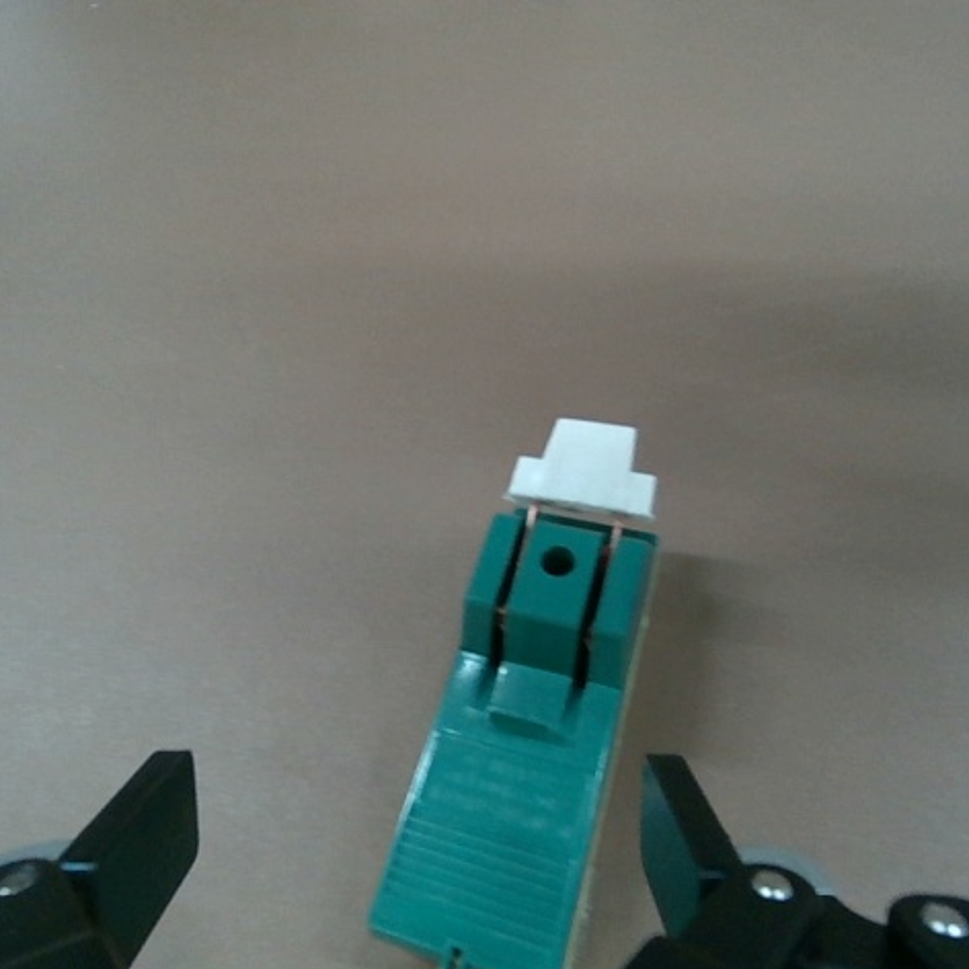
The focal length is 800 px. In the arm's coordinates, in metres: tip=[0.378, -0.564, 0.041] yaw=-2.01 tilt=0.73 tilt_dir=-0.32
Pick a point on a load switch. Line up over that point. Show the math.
Load switch: at (538, 717)
Where the gripper would land: (433, 827)
Error right in the image ≈ 0.026 m
Error up in the image ≈ 0.022 m
Image right, in the arm's axes = (cos(yaw), sin(yaw)) = (cos(-2.01), sin(-2.01)) = (-0.425, -0.905)
Image up, in the arm's axes = (-sin(yaw), cos(yaw)) = (0.905, -0.425)
Move = error right · image right + error up · image up = 0.026 · (-0.425, -0.905) + 0.022 · (0.905, -0.425) = (0.009, -0.033) m
Goal = tip + move = (0.378, -0.564) + (0.009, -0.033) = (0.387, -0.597) m
Distance to move = √(0.009² + (-0.033)²) = 0.034 m
Lined up to begin with (within 0.02 m)? 0.034 ≥ 0.02, so no
